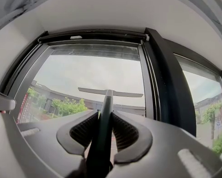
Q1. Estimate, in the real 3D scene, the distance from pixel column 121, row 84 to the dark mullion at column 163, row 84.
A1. 17.0 centimeters

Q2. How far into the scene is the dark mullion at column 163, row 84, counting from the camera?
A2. 19.5 centimeters

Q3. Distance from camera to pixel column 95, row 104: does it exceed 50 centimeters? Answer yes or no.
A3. No

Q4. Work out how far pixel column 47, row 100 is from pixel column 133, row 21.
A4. 69.4 centimeters

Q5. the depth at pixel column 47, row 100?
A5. 28.8 centimeters

